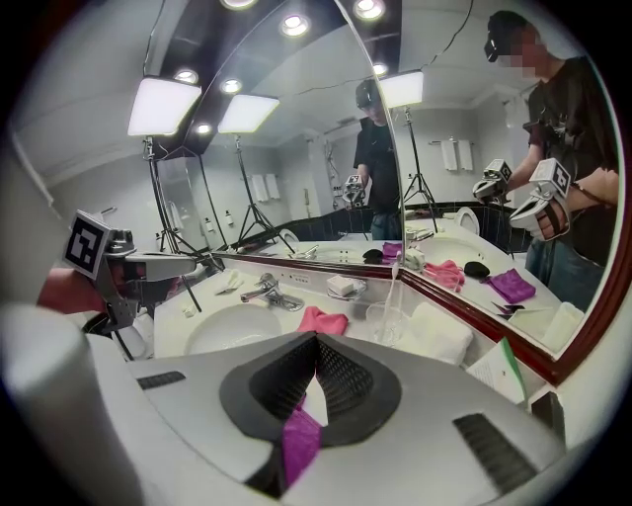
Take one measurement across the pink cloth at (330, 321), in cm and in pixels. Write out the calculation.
Real span: about 12.8 cm
Edge pixels: (302, 318), (348, 323)
Span in the image = sqrt((348 - 302)^2 + (323 - 318)^2) = 46 px
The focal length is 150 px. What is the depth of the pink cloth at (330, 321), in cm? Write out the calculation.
Depth = focal length * real span / span in the image = 150 * 12.8 / 46 = 41.7 cm
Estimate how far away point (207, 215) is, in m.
1.396
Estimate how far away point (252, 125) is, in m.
0.809
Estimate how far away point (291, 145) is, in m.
1.839
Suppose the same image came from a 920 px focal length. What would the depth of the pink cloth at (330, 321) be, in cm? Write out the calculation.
Depth = focal length * real span / span in the image = 920 * 12.8 / 46 = 256.0 cm
